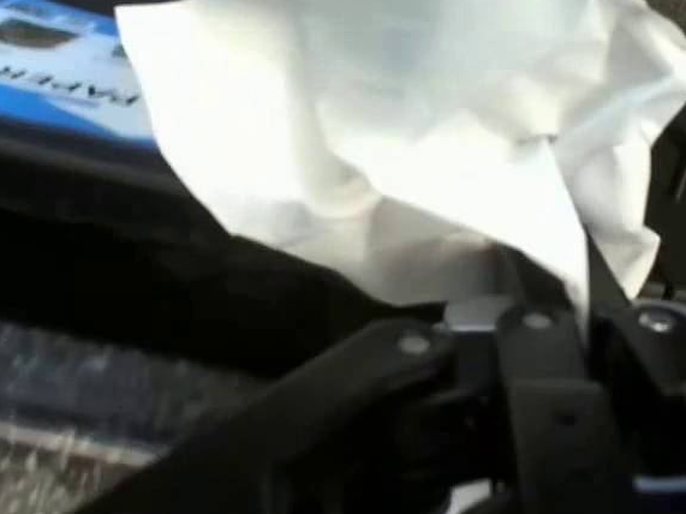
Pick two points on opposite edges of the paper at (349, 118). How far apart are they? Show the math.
True size ≈ 9.0 cm
Endpoints: (143, 101), (653, 144)
Size in pixels = sqrt((653 - 143)^2 + (144 - 101)^2) = 512 px
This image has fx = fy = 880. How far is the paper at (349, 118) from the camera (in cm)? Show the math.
Depth = focal length * true size / size in pixels = 880 * 9.0 / 512 = 15.5 cm
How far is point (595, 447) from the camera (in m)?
0.091
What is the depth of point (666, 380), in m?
0.111
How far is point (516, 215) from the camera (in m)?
0.145
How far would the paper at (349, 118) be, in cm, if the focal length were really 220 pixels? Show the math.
Depth = focal length * true size / size in pixels = 220 * 9.0 / 512 = 3.9 cm
